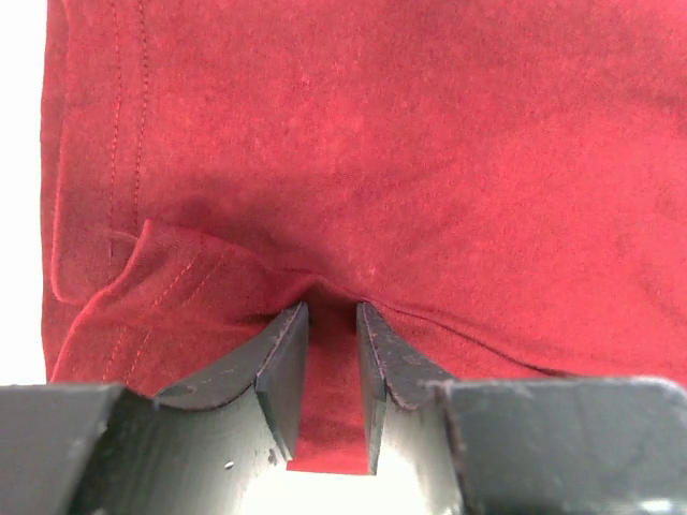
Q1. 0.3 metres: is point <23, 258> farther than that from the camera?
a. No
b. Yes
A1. a

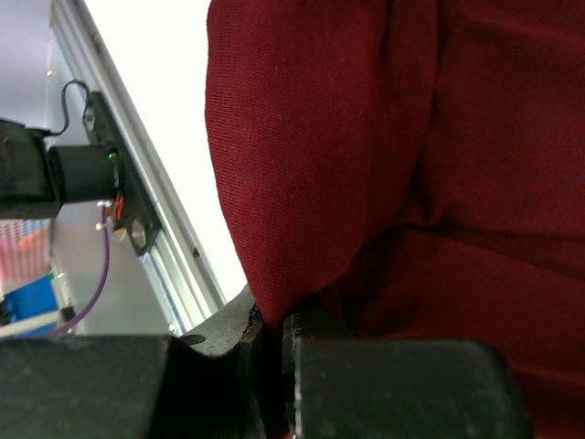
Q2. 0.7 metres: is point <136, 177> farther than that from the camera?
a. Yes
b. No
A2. b

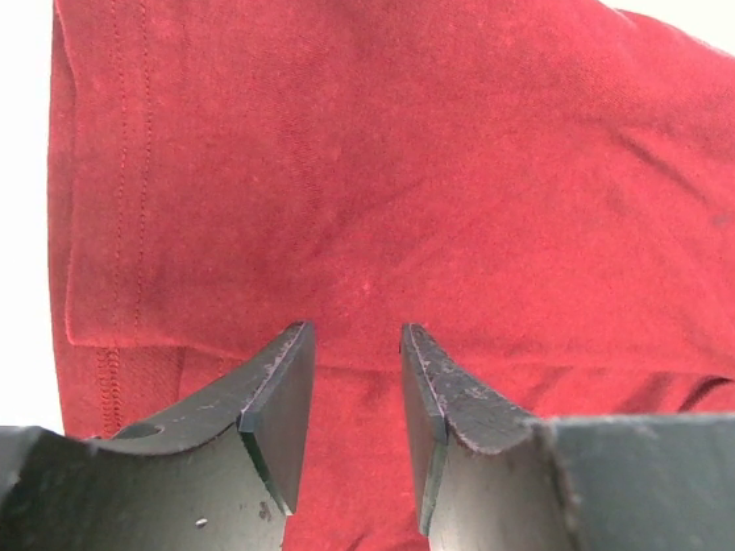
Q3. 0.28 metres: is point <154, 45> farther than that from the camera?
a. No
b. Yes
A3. a

